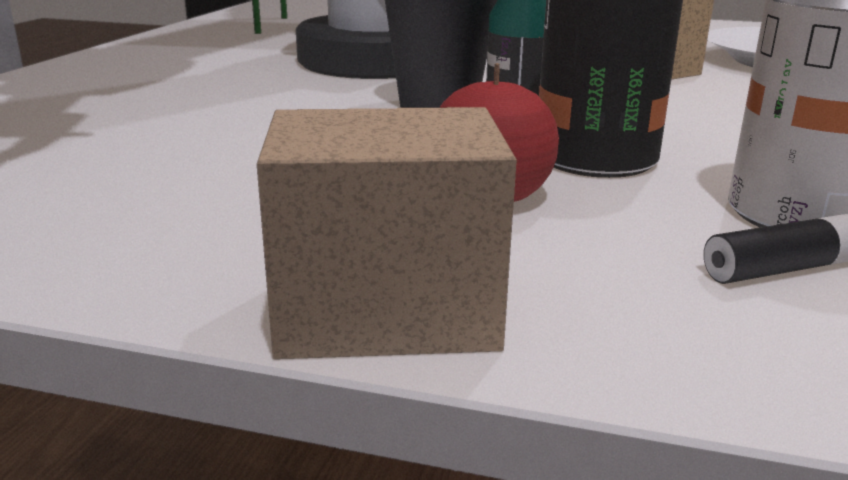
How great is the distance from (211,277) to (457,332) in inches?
4.56

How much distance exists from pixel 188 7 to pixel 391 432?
5.721 ft

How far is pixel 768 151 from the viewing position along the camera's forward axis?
1.182 feet

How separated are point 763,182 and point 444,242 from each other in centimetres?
19.3

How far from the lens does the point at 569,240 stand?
14.23 inches

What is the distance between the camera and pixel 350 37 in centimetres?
64.0

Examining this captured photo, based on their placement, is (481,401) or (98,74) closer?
(481,401)

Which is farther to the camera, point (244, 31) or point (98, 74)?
point (244, 31)

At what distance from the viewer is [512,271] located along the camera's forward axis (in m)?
0.332

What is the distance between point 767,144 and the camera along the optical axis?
360 millimetres

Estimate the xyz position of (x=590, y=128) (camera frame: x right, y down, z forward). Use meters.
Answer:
(0.092, -0.062, 0.426)

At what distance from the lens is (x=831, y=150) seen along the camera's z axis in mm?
342

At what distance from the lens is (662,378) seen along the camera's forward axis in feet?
0.857

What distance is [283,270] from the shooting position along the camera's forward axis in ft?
0.832

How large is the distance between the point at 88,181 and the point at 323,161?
24.1 centimetres

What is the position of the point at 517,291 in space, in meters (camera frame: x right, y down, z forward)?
(0.038, 0.021, 0.316)

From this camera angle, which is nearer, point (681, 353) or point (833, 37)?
point (681, 353)
